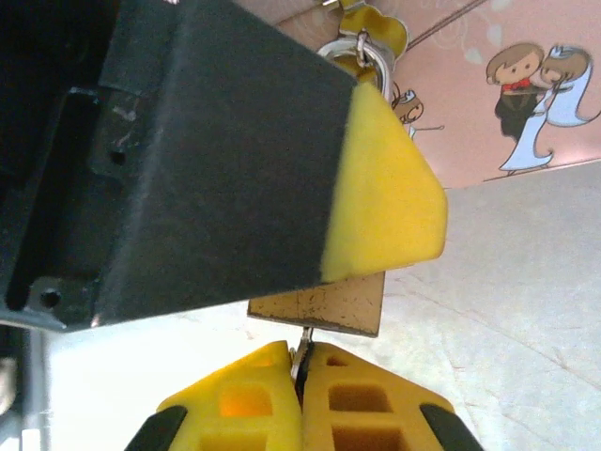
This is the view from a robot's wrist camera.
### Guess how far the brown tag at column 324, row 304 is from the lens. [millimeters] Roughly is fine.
roughly 79mm

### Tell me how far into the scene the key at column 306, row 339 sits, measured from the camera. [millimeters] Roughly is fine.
roughly 89mm

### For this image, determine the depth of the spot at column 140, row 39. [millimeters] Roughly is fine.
roughly 62mm

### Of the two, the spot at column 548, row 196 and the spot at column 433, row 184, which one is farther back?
the spot at column 548, row 196

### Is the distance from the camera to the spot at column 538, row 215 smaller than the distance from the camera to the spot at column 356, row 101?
no

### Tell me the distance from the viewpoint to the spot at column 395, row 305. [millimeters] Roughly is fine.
roughly 184mm

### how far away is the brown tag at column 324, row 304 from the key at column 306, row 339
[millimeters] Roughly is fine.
roughly 15mm

